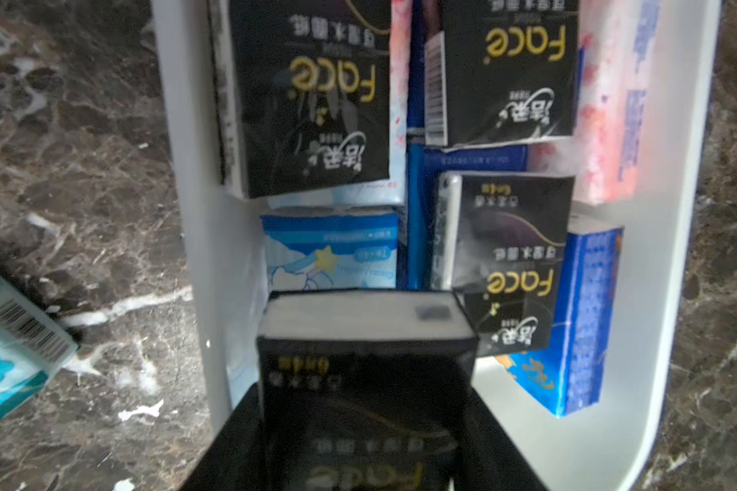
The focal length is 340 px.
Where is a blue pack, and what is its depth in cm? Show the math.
Position in the image: (584, 322)
Edges: (548, 410), (575, 232)
Size in pixels = sqrt((575 - 548)**2 + (410 - 232)**2) = 180 px
True size ~ 7.2 cm
Distance = focal length * true size / size in pixels = 340 * 7.2 / 180 = 13.6 cm
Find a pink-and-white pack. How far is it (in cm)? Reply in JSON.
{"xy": [619, 74], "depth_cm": 11.5}
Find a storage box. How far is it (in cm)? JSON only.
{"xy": [677, 229], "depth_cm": 12.0}
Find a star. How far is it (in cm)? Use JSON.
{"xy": [326, 260], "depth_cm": 12.5}
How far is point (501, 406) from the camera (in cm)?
18.1
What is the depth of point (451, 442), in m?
0.07
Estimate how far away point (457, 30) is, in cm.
9.7
